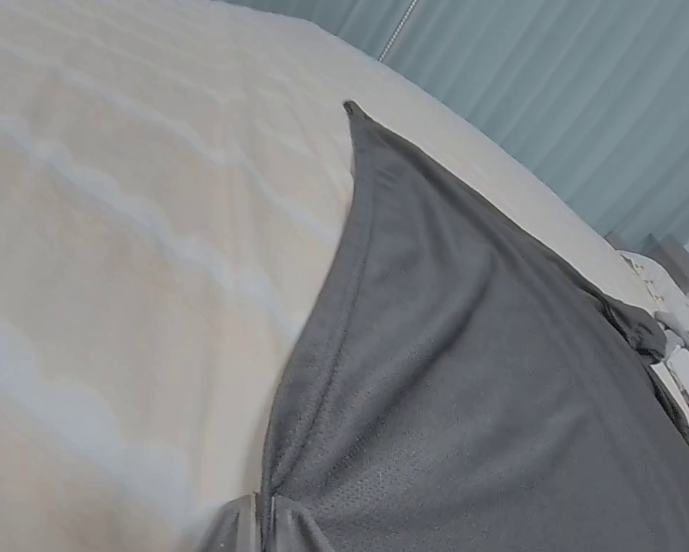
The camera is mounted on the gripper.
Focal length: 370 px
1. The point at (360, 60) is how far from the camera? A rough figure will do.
91 centimetres, roughly.
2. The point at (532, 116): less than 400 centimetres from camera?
yes
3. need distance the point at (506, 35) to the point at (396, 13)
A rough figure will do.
The distance is about 43 centimetres.
